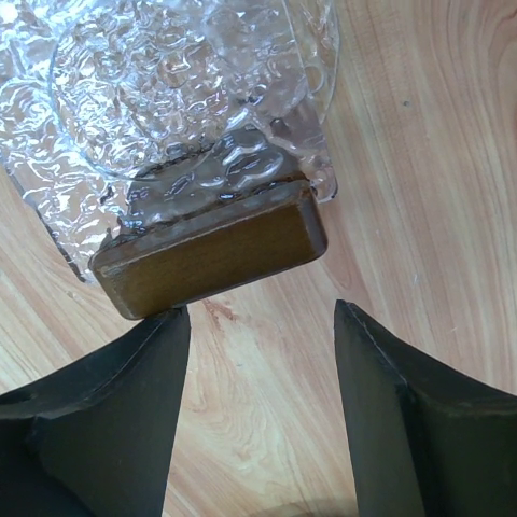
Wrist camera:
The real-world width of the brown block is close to 2.0 cm.
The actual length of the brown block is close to 5.6 cm.
